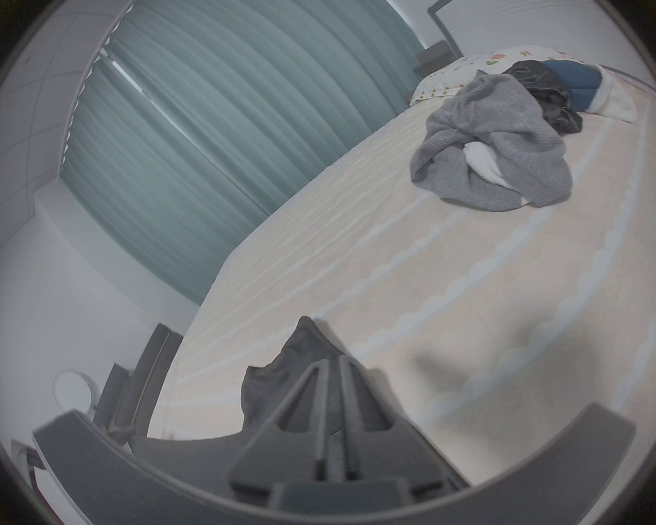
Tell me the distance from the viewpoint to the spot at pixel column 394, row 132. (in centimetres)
61.1 cm
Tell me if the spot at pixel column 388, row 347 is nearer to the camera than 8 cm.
no
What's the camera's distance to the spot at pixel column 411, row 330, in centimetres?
15.3 cm
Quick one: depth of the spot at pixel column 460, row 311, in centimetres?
13.3 cm
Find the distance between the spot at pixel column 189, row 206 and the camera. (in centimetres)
138.9 cm
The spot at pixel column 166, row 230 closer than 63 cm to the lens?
no
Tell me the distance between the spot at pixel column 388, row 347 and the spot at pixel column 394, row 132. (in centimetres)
76.0 cm
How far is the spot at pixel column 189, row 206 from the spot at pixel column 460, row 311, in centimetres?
190.2 cm
